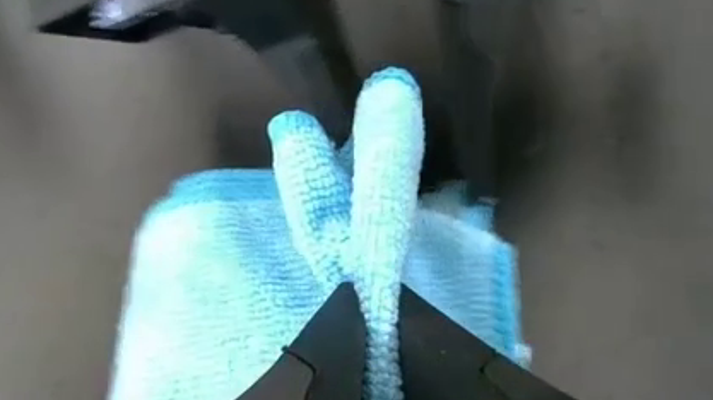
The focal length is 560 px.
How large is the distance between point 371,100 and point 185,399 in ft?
0.267

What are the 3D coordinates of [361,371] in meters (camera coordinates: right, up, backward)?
(0.001, -0.021, -0.069)

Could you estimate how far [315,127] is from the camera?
142 millimetres

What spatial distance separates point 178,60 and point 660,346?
0.194m

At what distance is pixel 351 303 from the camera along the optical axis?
0.093 meters

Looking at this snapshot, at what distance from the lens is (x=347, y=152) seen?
14.4cm

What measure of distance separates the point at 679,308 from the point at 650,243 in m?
0.017

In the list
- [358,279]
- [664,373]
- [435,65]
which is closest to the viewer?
[358,279]

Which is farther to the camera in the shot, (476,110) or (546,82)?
(546,82)

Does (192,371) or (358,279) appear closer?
(358,279)

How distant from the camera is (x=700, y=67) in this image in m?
0.162

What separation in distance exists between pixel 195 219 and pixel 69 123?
11.2 cm

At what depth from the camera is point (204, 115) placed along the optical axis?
8.06 inches

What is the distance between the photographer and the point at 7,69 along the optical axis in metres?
0.257

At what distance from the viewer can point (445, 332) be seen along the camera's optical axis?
0.081 meters

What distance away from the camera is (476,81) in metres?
0.139

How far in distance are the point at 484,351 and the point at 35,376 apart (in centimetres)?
15.4

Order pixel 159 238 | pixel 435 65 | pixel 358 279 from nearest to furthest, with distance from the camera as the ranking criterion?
1. pixel 358 279
2. pixel 159 238
3. pixel 435 65

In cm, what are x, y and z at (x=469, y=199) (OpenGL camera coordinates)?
(3.0, 0.0, -15.2)

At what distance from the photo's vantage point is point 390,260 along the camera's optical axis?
10.4 centimetres

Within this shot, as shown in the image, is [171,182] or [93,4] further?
[171,182]

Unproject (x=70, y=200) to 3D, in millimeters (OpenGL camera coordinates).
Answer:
(-108, 0, -201)

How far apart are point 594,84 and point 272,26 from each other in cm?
9.6
